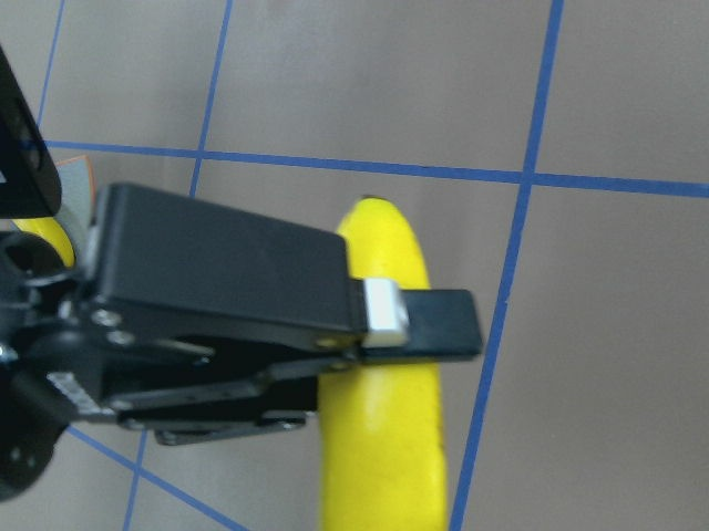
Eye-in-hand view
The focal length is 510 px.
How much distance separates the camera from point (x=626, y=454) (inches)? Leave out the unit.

14.5

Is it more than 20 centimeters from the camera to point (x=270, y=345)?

No

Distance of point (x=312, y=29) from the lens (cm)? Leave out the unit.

56.0

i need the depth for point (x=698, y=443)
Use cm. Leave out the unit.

34.8

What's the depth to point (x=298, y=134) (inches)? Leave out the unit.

21.9

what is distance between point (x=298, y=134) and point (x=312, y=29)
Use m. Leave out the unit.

0.117

